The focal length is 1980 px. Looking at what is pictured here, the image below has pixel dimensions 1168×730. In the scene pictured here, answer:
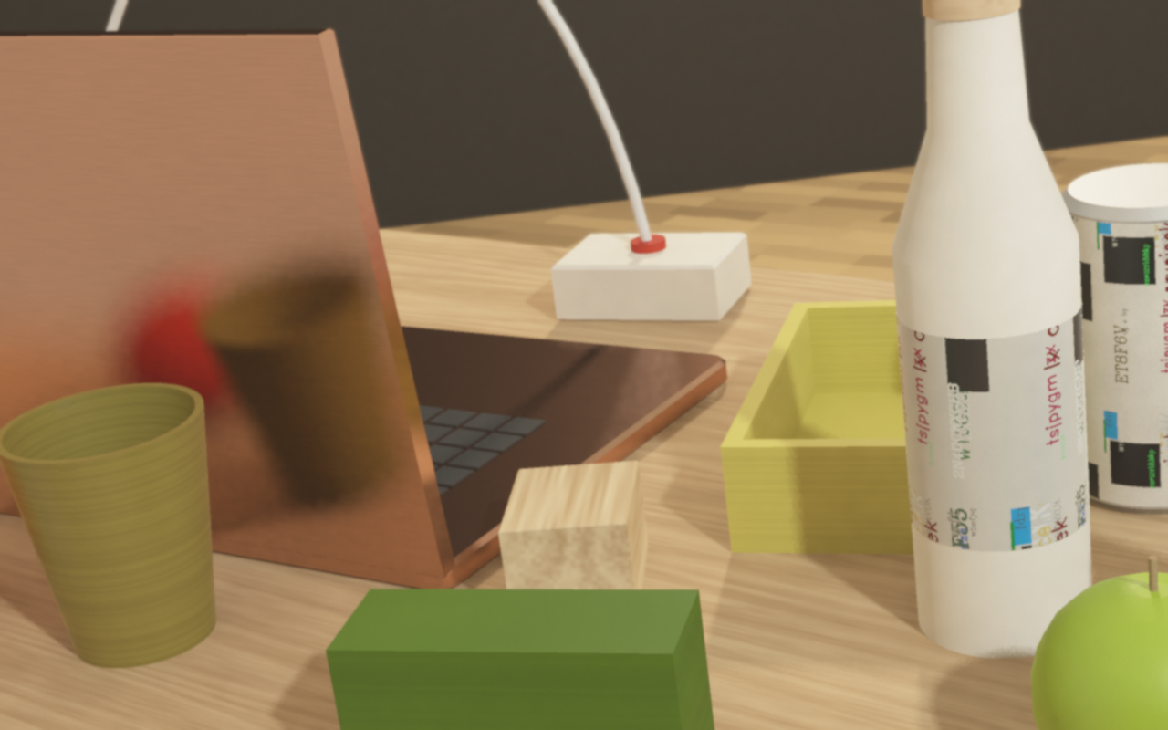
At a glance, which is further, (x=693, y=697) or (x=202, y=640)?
(x=202, y=640)

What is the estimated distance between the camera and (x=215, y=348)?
77.1 centimetres

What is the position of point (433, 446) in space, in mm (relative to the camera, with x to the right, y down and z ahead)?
(-66, 36, 877)

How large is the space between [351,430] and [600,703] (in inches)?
7.58

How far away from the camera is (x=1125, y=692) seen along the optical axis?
1.787ft

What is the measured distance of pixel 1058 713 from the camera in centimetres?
56.0

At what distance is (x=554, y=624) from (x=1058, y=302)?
19.0 centimetres

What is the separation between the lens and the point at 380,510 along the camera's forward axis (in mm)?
762

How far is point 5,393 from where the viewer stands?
2.805 feet

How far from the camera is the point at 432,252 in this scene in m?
1.214

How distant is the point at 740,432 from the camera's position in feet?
2.513

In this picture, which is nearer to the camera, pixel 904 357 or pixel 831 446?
pixel 904 357

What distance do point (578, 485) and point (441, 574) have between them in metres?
0.063

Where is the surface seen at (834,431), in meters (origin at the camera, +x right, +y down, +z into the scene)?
(0.109, 0.029, 0.864)

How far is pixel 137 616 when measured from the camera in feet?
2.400

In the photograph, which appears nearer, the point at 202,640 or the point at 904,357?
the point at 904,357

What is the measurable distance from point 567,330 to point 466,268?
14.7 cm
